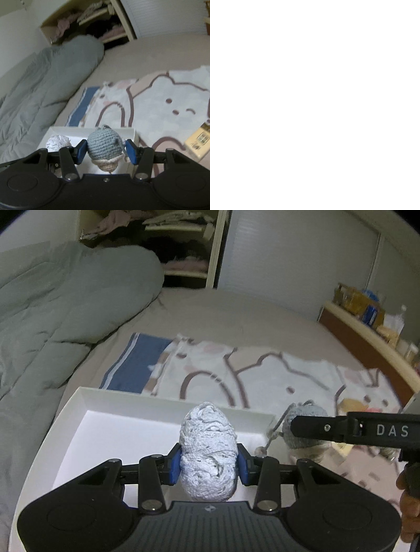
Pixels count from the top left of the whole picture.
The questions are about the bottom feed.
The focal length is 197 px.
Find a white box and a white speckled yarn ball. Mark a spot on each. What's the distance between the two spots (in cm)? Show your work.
White box: at (168, 406), depth ≈ 28.1 cm
White speckled yarn ball: at (207, 451), depth ≈ 12.2 cm
Gap in the image plane ≈ 6.4 cm
Depth gap = 28.1 - 12.2 = 15.9 cm
Total distance = √(gap in the image plane² + depth gap²) = √(6.4² + 15.9²) = 17.1 cm
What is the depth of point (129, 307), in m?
0.56
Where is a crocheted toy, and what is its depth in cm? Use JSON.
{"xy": [308, 410], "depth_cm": 16.4}
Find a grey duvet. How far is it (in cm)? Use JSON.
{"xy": [53, 315], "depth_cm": 29.6}
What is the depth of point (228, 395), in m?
0.37
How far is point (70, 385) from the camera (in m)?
0.33
